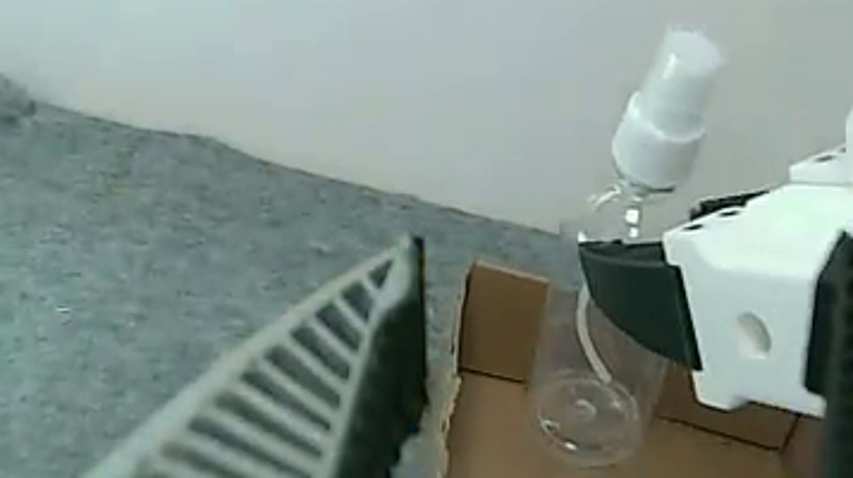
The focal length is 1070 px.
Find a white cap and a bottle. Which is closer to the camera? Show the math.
White cap: at (660, 132), depth: about 29.0 cm
Bottle: at (596, 383), depth: about 33.0 cm
Comparison: 29.0 < 33.0
Closer to the camera: white cap
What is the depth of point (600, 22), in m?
0.54
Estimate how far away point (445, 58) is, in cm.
54.9
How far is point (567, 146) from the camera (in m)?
0.57
